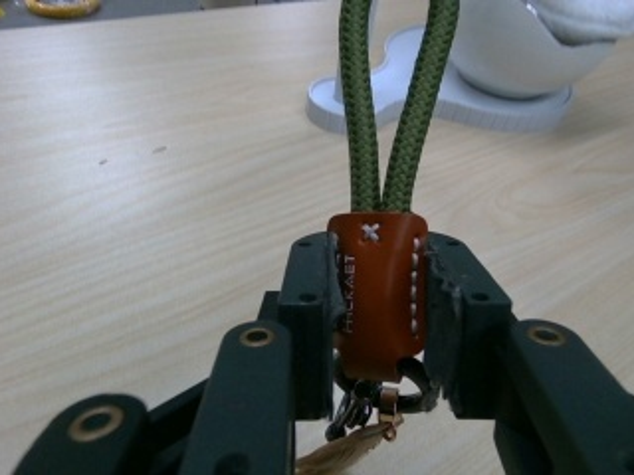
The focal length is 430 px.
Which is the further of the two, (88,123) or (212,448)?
(88,123)

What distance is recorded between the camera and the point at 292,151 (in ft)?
0.937

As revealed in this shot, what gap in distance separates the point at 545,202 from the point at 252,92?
0.226m

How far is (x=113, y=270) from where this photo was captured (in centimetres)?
21.0

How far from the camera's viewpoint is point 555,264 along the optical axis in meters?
0.237

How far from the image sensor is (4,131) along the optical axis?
27.3cm

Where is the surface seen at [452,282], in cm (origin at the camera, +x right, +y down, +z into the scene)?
(2.4, 0.8, 7.5)

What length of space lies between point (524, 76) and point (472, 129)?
0.051 meters

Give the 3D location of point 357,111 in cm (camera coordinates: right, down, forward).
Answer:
(0.8, -2.6, 8.8)

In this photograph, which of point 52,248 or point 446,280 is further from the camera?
point 52,248

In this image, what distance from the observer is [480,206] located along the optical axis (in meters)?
0.265

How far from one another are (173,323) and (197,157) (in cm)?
11.9

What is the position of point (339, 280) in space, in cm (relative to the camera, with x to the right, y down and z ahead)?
(0.5, 0.9, 8.6)

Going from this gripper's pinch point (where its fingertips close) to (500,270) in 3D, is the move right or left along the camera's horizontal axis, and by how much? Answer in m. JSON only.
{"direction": "right", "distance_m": 0.085}

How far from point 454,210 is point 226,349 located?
0.220 m

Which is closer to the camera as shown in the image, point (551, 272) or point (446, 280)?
point (446, 280)

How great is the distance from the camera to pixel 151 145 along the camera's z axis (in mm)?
276

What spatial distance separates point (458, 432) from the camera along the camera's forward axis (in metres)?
0.170

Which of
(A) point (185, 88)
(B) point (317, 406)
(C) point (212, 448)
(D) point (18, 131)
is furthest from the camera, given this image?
(A) point (185, 88)

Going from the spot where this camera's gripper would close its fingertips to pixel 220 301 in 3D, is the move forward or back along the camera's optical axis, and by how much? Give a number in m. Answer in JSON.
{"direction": "forward", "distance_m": 0.090}

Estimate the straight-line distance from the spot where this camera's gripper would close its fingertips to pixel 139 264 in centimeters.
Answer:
14.4

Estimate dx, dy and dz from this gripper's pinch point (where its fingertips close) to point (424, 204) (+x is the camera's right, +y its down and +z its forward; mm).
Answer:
(50, -28, 148)

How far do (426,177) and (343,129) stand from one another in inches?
2.70

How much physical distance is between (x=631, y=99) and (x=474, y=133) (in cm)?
19.6

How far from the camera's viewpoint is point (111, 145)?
10.75 inches

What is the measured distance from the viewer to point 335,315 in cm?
7.8

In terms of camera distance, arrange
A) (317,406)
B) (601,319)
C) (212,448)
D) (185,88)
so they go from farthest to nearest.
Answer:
1. (185,88)
2. (601,319)
3. (317,406)
4. (212,448)
